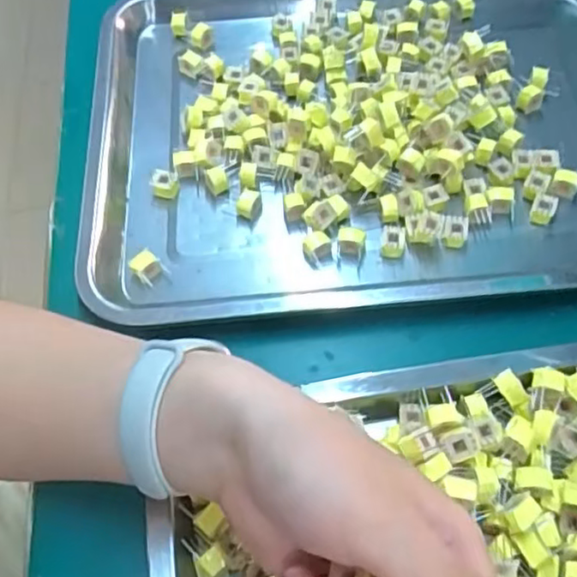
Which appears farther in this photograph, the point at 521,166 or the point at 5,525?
the point at 5,525

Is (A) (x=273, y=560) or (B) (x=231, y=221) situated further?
(B) (x=231, y=221)

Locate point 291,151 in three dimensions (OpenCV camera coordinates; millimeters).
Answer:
(2, -90, 419)

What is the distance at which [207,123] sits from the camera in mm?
433

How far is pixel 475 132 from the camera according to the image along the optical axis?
41.8 centimetres

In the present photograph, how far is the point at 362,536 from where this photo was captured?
186 millimetres

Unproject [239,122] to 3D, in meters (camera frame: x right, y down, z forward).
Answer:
(-0.033, -0.112, 0.432)

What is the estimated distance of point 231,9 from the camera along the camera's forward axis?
0.495 m

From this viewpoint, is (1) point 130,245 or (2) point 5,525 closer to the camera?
(1) point 130,245

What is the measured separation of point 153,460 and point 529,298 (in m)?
0.228

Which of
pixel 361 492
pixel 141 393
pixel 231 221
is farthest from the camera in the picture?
pixel 231 221

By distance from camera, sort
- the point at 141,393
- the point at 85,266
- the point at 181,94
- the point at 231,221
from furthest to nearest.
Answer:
the point at 181,94
the point at 231,221
the point at 85,266
the point at 141,393

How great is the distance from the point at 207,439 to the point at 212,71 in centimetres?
30.6

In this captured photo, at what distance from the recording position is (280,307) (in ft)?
1.177

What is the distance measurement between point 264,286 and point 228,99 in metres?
0.144

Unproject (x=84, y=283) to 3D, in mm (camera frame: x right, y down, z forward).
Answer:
(-118, -3, 373)

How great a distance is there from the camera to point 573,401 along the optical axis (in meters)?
0.323

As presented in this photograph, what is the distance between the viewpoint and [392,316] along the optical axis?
0.371 m

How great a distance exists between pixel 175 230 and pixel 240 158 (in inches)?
2.54

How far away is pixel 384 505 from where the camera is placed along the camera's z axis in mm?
190

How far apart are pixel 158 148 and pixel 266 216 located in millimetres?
92

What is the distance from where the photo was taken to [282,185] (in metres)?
0.422

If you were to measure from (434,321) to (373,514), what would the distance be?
0.206 meters
